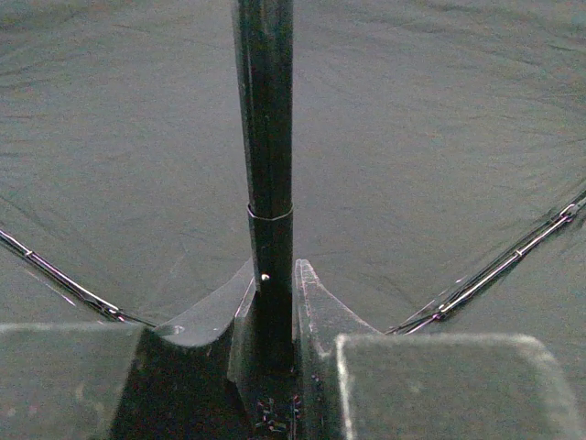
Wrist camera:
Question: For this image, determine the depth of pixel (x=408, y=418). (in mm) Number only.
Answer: 28

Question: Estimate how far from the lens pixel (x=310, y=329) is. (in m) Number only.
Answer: 0.076

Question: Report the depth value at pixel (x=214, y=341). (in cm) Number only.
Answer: 6.5

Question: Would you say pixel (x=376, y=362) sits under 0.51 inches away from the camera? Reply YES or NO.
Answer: NO

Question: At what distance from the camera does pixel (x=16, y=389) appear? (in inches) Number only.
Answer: 1.2

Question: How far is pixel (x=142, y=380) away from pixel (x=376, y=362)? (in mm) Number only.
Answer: 24

